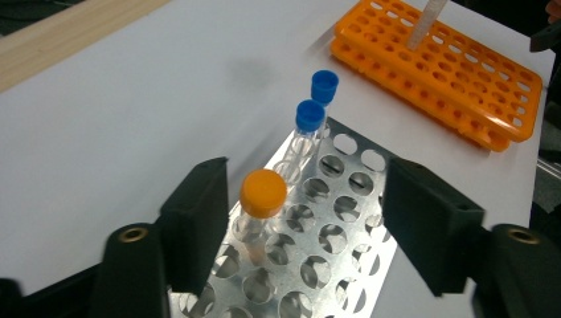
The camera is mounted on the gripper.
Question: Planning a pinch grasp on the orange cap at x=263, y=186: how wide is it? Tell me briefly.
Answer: I'd put it at 2.0 cm.

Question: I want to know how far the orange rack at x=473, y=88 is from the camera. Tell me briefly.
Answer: That's 32.0 cm.

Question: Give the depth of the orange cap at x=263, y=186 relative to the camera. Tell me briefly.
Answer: It's 13.0 cm away.

